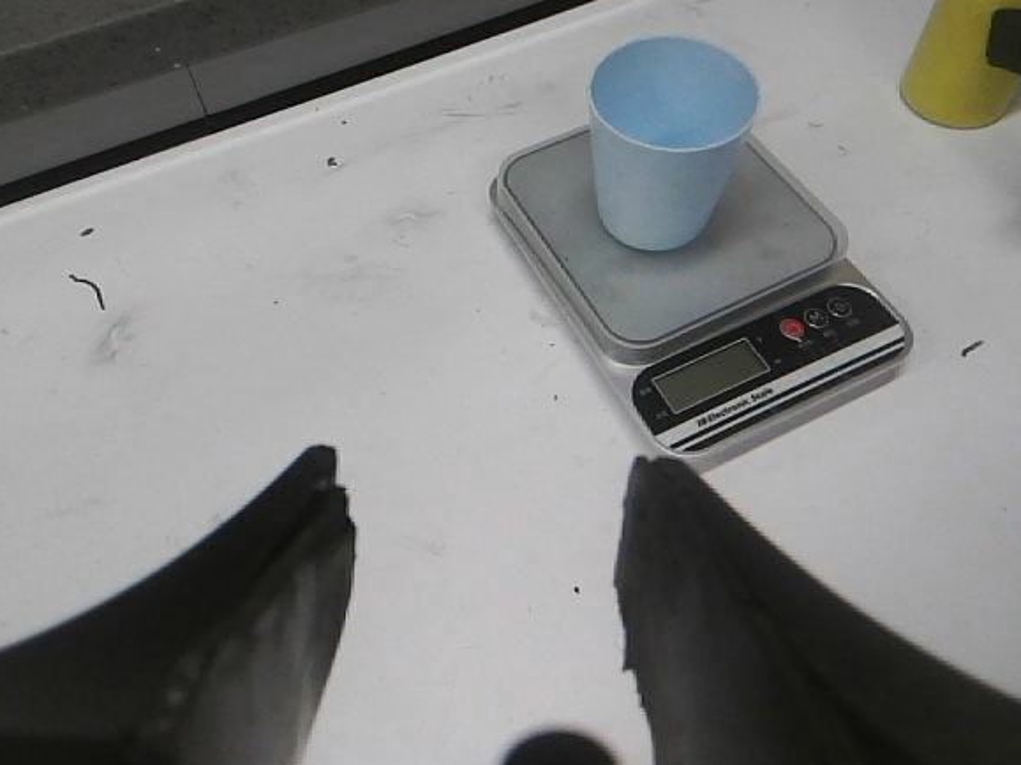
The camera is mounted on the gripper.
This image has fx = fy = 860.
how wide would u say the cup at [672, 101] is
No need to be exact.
Approx. 7 centimetres.
